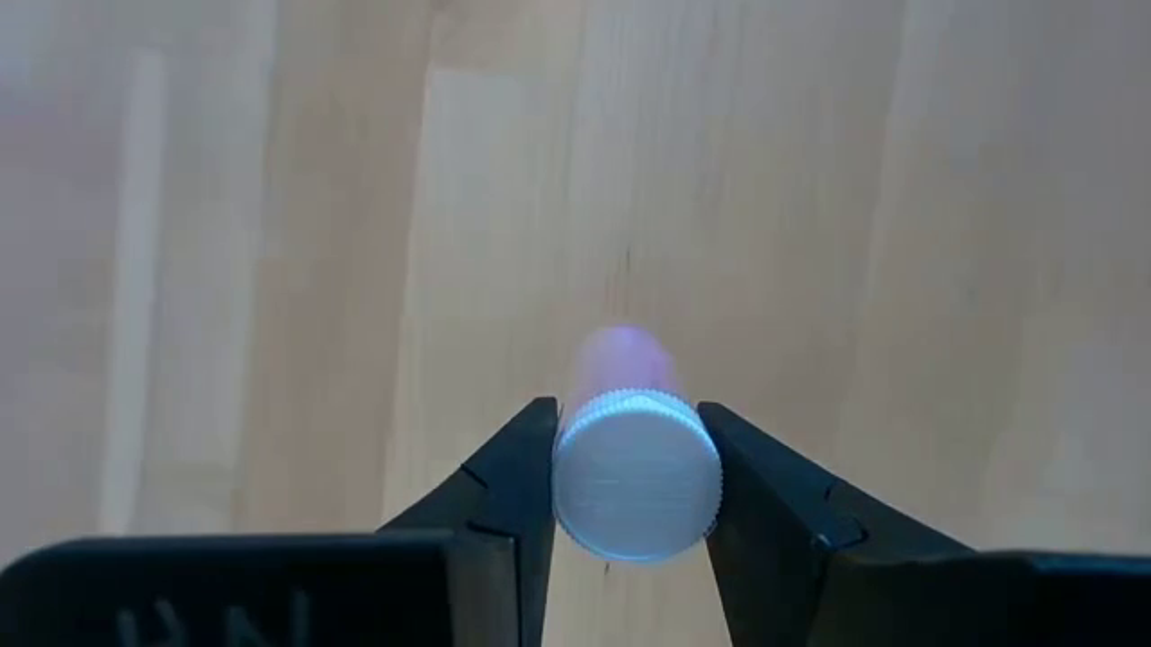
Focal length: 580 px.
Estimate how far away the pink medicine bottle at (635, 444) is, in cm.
8.4
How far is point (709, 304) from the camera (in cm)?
18.1
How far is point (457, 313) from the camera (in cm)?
18.4
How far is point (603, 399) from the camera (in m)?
0.09
